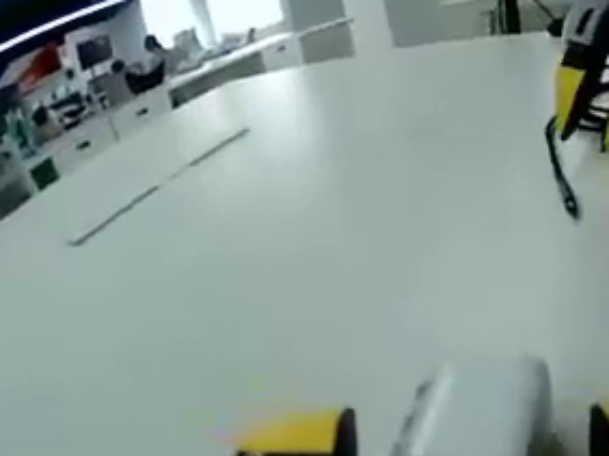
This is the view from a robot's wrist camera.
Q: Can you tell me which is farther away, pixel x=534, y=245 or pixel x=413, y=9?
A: Pixel x=413, y=9.
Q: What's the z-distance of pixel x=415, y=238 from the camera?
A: 29cm.
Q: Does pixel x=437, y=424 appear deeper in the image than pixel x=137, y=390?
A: No.
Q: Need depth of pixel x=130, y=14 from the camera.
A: 575cm.
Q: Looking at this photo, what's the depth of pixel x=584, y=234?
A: 22cm.
